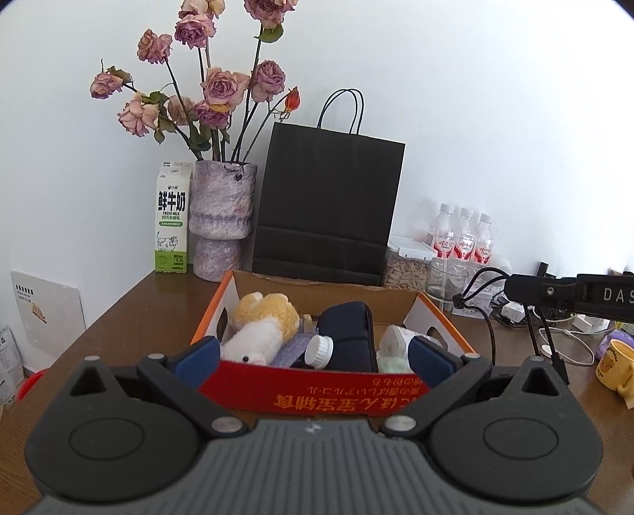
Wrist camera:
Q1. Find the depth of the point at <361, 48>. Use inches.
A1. Maybe 21.2 in.

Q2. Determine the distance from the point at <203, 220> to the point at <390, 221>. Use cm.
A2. About 35.6 cm.

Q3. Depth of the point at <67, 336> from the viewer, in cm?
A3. 73.9 cm, roughly.

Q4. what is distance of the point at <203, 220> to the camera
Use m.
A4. About 0.532 m.

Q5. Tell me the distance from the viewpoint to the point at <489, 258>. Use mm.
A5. Roughly 670 mm from the viewpoint.

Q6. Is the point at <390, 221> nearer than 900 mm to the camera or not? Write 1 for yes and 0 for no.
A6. 1

